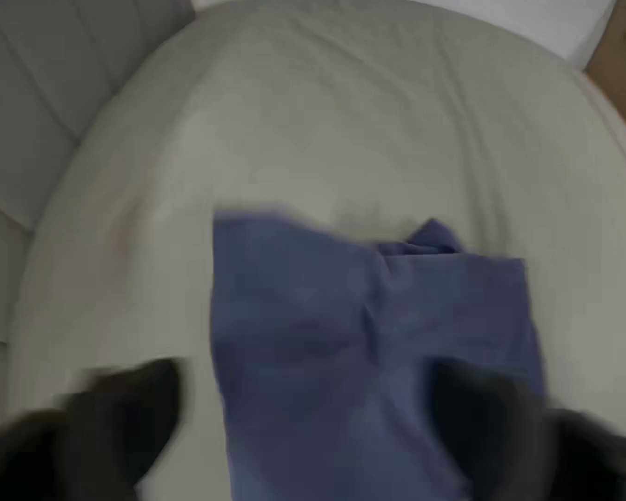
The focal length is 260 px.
By what amount is pixel (363, 56) deeper than pixel (353, 175)?
(1) 3.8 in (2) 6.3 in
(1) 3.8 in
By what amount is pixel (517, 188) deeper than pixel (439, 276)?
(1) 2.7 in (2) 1.8 in
(2) 1.8 in
By what amount is pixel (293, 177) deeper than pixel (375, 433)?
(1) 19.2 in (2) 6.0 in (3) 3.3 in (4) 10.7 in
(3) 3.3 in
